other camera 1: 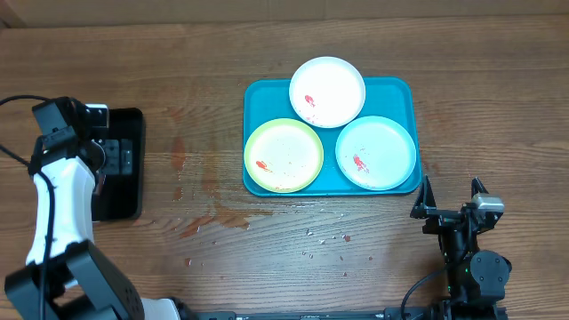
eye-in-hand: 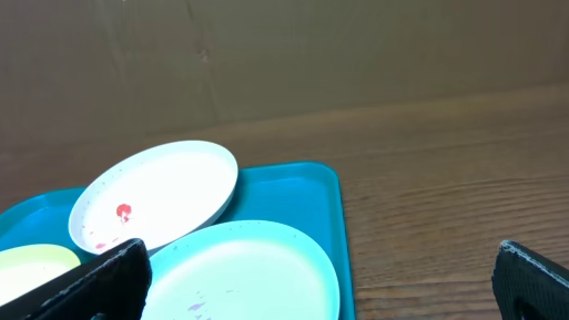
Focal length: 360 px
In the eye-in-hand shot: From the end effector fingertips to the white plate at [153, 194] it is 40 centimeters.
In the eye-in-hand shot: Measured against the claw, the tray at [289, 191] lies left.
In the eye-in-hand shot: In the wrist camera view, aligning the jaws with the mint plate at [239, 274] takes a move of 7 centimeters left and 18 centimeters down.
